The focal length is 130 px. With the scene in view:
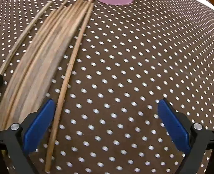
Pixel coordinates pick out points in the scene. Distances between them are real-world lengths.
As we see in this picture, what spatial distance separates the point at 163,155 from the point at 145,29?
168mm

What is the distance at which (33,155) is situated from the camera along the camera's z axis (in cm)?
9.5

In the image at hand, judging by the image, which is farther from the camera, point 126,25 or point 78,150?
point 126,25

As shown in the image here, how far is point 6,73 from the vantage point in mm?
122

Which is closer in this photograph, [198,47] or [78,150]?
[78,150]

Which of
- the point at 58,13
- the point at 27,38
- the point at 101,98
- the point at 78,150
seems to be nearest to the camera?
the point at 78,150

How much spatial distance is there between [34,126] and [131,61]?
0.397ft

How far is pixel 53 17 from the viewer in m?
0.162

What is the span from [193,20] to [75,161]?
12.65 inches

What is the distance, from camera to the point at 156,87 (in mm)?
136

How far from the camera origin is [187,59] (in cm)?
15.8

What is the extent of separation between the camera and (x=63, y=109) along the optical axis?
118 mm

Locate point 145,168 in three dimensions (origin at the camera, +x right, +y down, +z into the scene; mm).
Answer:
(36, 81, 102)

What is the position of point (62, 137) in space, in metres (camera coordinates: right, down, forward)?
(-0.040, 0.048, 0.107)

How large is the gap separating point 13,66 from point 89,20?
5.00 inches

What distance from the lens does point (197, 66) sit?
15.8 centimetres

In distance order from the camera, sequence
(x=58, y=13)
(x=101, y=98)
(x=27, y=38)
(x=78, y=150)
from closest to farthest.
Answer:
(x=78, y=150) < (x=101, y=98) < (x=27, y=38) < (x=58, y=13)

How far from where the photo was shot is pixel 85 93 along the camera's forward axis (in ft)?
0.415

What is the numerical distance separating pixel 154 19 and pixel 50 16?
6.83 inches

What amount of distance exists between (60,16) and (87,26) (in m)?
0.050

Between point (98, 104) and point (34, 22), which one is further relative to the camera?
point (34, 22)

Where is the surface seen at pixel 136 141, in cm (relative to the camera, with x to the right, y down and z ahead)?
(2.8, 5.3, 11.3)

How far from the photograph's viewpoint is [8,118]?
0.103 meters
